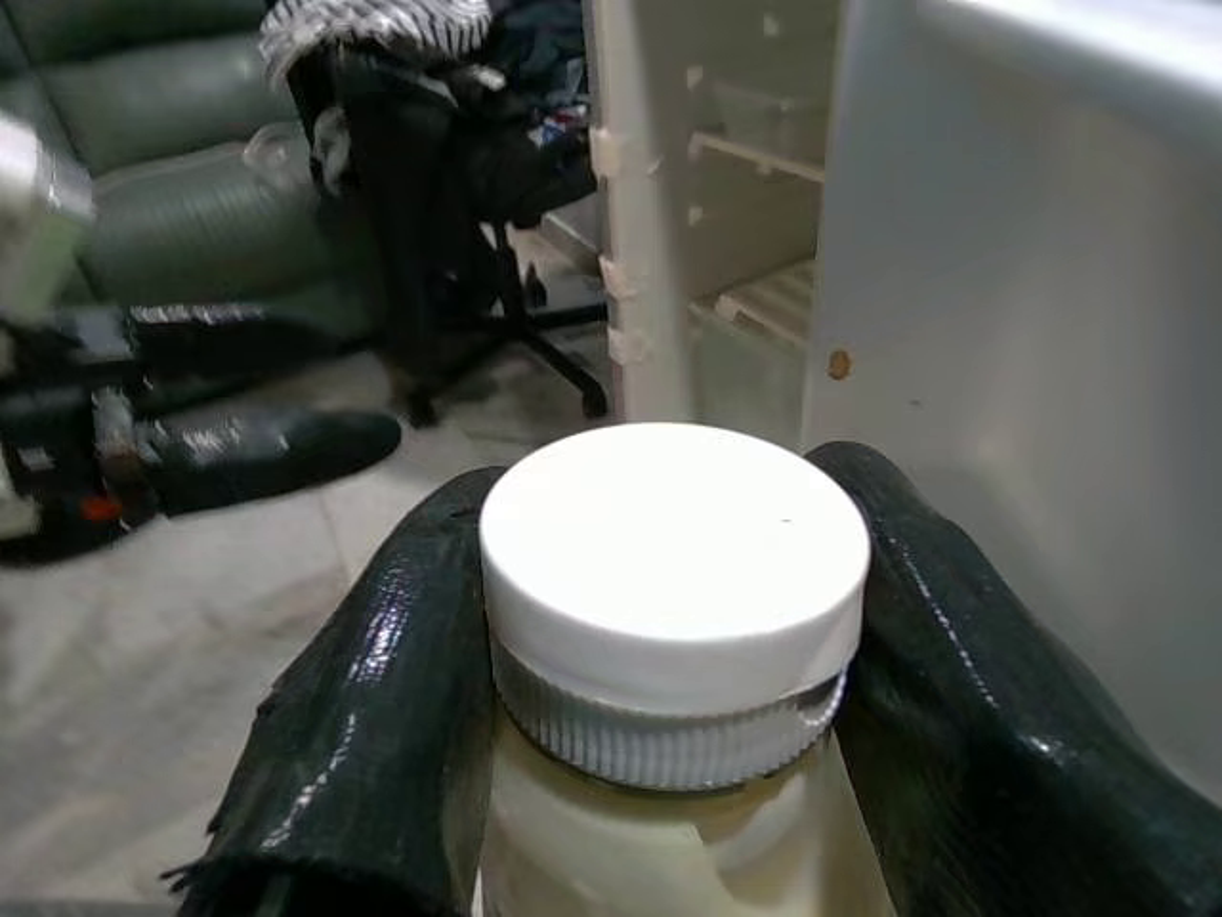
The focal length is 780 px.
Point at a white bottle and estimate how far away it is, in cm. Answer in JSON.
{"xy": [676, 564], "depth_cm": 6.7}
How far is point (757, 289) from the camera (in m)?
0.789
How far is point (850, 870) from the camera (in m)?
0.078
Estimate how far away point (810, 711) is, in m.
0.067
